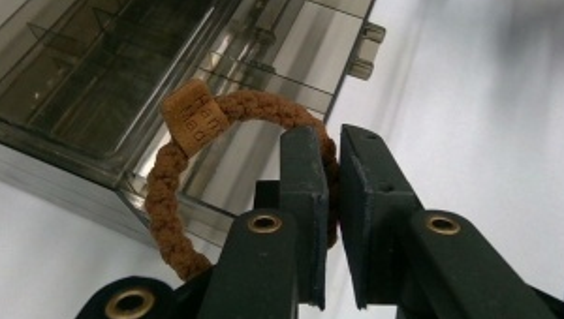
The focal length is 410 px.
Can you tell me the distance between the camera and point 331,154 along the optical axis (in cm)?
9.9

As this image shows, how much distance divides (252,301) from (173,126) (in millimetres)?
46

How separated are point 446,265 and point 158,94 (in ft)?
0.437

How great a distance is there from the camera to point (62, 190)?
193 millimetres

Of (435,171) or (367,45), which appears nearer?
(367,45)

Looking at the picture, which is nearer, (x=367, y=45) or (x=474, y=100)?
(x=367, y=45)

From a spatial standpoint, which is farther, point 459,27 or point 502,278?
point 459,27

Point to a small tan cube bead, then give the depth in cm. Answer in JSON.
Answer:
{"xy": [196, 115], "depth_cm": 9.0}

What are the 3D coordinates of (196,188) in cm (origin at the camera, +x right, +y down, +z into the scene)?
(-5.2, 1.7, 25.3)

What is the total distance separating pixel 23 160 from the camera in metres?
0.164

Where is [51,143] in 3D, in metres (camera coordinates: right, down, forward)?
(-0.086, -0.006, 0.155)

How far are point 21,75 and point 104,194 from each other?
0.139m

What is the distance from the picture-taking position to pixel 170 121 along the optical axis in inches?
3.48

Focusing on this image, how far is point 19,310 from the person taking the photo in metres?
0.228

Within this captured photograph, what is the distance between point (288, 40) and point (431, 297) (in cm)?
28.3

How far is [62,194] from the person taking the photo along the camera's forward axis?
0.658 feet

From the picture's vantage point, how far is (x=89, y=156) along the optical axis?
0.152 m

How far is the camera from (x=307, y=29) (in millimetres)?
326

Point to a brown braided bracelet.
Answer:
[175, 181]
